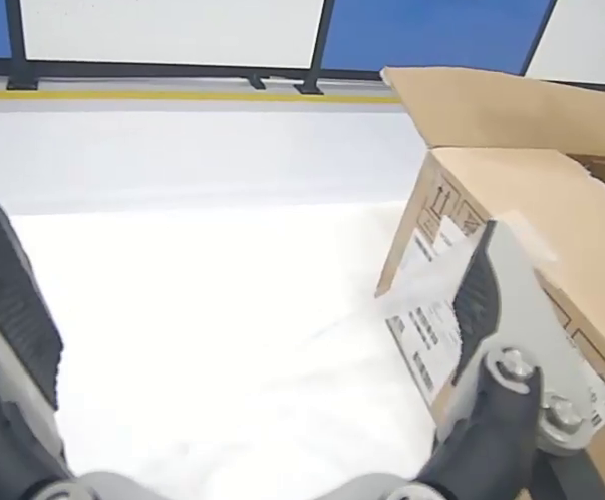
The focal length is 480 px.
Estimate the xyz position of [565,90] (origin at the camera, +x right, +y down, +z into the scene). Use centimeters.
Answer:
(26.9, -16.3, 50.6)

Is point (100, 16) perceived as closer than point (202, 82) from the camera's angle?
Yes

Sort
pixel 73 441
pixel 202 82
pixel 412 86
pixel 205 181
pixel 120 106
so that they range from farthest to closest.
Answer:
pixel 202 82, pixel 120 106, pixel 205 181, pixel 412 86, pixel 73 441

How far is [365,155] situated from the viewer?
2.23 metres

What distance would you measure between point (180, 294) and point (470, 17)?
3008mm

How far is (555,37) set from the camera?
10.349 ft

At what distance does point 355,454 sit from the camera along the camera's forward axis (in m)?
0.35

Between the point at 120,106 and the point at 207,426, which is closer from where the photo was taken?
the point at 207,426

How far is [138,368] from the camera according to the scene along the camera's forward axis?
36.0 cm

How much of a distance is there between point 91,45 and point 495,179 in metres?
2.31

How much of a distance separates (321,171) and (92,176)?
3.059 feet

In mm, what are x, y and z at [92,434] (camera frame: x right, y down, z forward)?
(-139, 124, 315)

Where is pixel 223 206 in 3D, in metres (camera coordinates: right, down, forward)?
(-0.279, -0.155, 1.697)

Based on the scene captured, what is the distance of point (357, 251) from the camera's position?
53.1 centimetres

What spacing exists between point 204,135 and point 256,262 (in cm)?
172.2

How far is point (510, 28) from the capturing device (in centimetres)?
298.8

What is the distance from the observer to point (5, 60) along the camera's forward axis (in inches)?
79.33

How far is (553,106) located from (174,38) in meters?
2.20

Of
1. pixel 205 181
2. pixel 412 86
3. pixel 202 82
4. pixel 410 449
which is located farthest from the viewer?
pixel 202 82

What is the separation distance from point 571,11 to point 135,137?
2.85 m

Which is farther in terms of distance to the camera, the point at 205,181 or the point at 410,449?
the point at 205,181

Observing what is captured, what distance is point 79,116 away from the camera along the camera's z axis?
1.98m

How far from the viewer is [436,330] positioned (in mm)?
390
